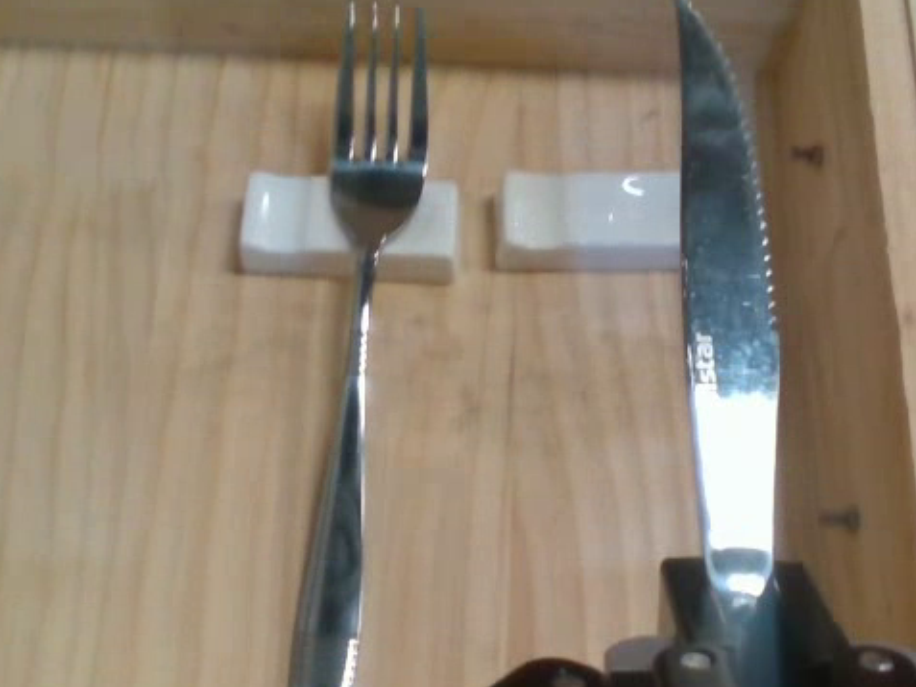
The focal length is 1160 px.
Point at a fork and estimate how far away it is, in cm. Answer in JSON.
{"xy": [375, 187], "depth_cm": 39.0}
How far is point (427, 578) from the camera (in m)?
0.368
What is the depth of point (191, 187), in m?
0.420
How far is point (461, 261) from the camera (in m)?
0.412
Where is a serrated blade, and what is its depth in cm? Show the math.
Position in the image: (724, 273)
Edge pixels: (685, 307), (771, 301)
Span in the image = √((771 - 685)² + (307 - 301)²) = 86 px
Real span ≈ 1.4 cm
Distance from the camera = focal length × real span / span in the image = 1160 × 1.4 / 86 = 18.9 cm
